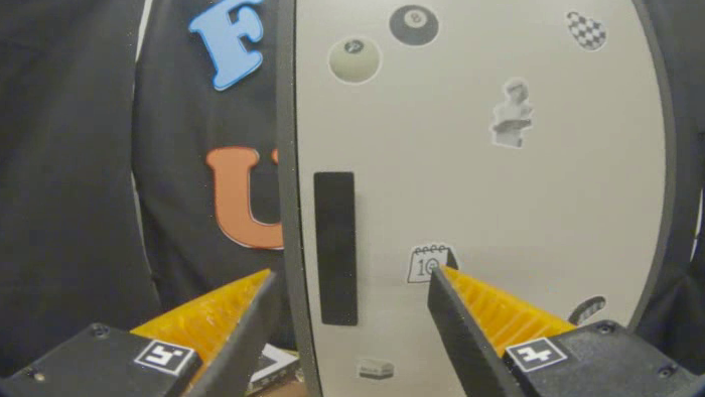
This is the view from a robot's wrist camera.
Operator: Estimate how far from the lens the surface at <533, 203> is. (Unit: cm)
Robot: Depth: 24.8 cm.
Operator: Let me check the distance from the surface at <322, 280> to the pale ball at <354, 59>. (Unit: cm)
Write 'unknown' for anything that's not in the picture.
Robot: It comes to 22.4 cm.
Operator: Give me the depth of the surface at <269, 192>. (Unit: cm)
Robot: Its depth is about 92.7 cm.
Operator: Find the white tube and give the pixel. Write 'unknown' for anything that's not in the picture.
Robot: unknown
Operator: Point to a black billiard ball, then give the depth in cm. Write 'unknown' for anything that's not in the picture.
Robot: <415, 25>, 24.0 cm
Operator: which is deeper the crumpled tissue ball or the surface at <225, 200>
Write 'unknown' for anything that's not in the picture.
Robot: unknown
